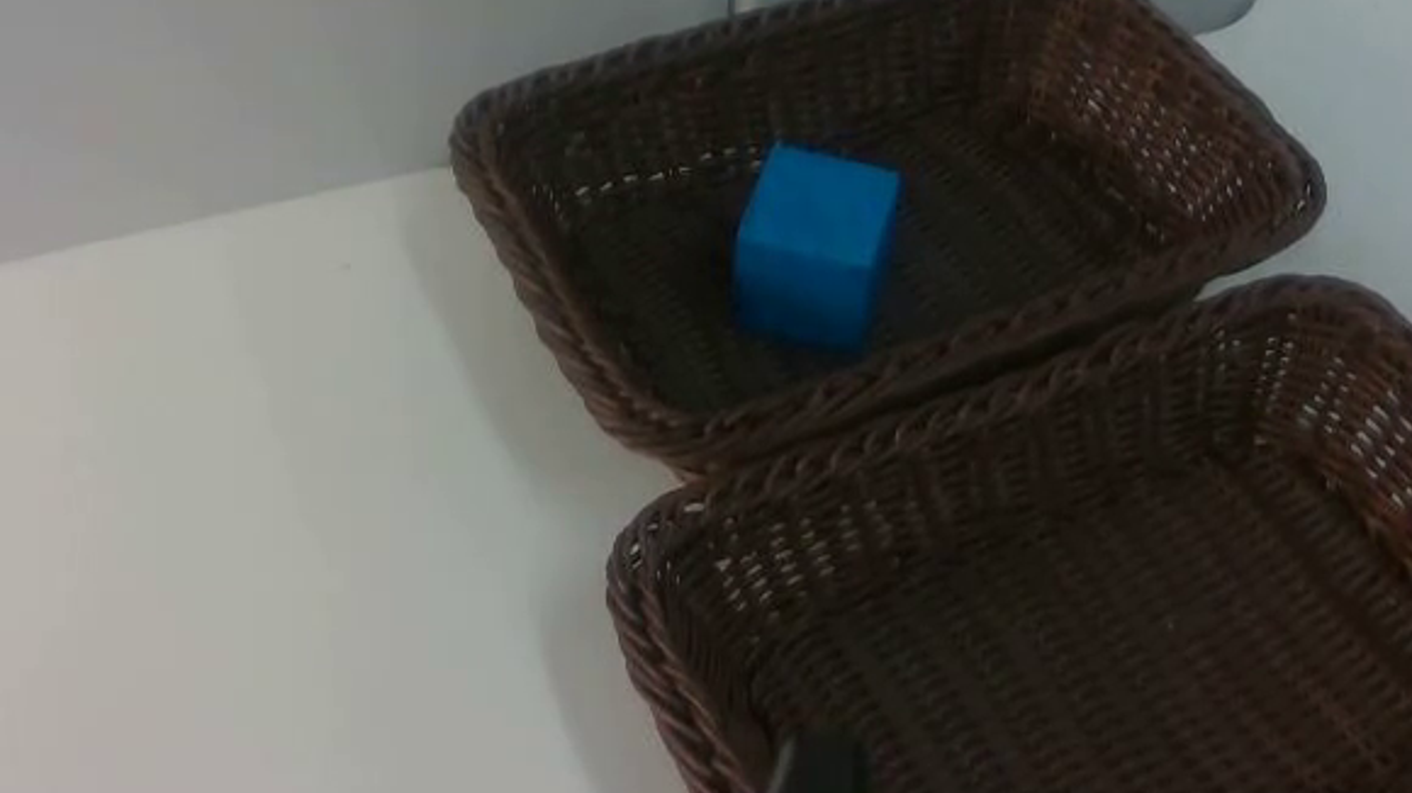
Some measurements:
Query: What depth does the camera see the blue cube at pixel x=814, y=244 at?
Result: 20.7 inches
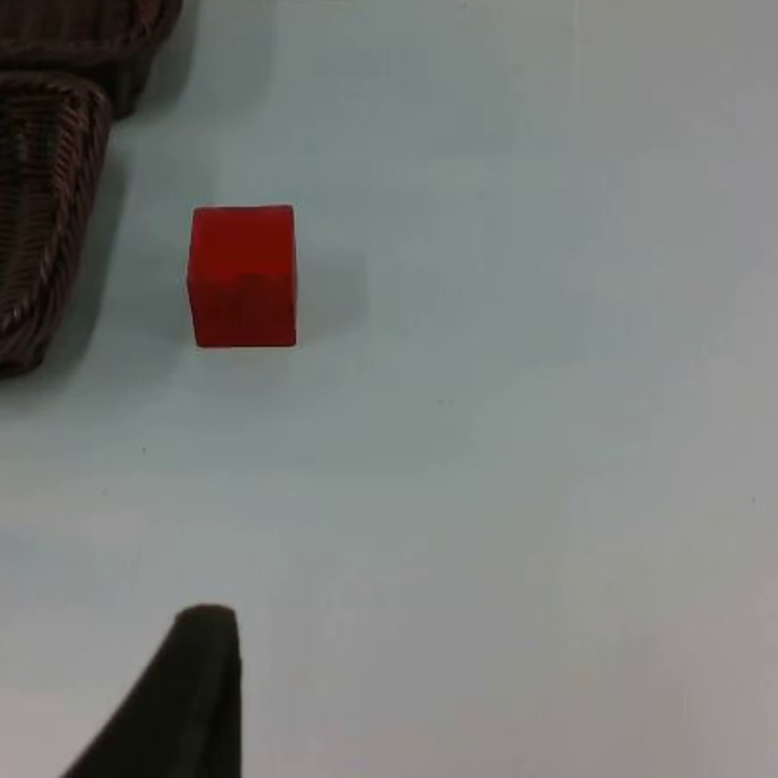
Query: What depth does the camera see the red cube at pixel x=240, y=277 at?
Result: 19.0 inches
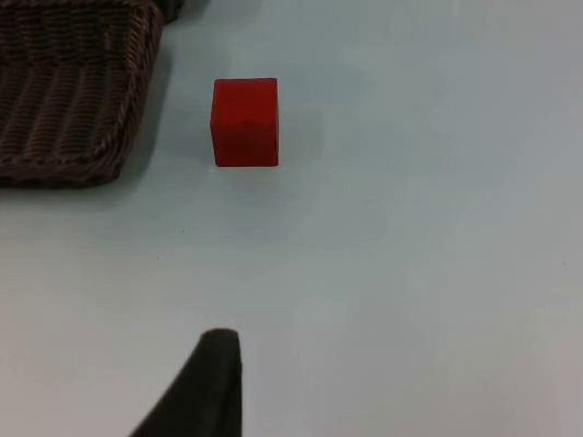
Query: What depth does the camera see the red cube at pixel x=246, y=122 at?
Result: 19.0 inches
